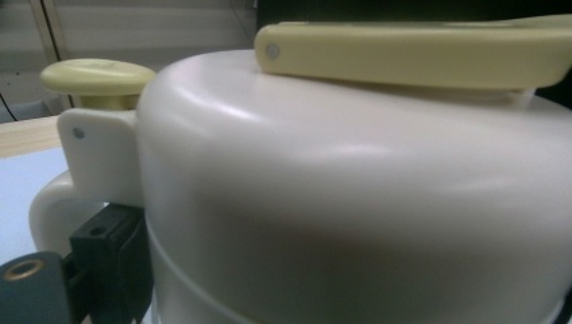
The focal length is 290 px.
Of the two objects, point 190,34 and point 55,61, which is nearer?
point 55,61

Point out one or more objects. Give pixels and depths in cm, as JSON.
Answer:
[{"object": "pale yellow knob", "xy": [97, 76], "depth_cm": 7.1}]

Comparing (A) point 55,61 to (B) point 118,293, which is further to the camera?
(A) point 55,61

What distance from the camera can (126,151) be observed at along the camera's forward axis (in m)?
0.073

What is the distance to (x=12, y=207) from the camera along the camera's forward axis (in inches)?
6.88

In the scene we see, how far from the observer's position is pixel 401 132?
49 millimetres

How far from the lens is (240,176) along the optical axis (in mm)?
47

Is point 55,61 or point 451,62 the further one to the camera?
point 55,61

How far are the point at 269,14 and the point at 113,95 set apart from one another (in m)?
1.446

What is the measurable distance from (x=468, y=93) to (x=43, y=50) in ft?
4.597

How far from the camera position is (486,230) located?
4.3 centimetres

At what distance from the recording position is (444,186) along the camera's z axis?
4.4 cm

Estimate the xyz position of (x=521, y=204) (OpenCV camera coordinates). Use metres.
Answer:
(0.035, 0.006, 0.044)

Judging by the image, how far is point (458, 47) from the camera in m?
0.055

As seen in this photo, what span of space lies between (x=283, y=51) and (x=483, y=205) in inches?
1.97

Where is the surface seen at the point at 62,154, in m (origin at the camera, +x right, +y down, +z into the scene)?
(-0.171, -0.006, 0.222)

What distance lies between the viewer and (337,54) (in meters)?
0.063

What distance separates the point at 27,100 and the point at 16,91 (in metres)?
0.045
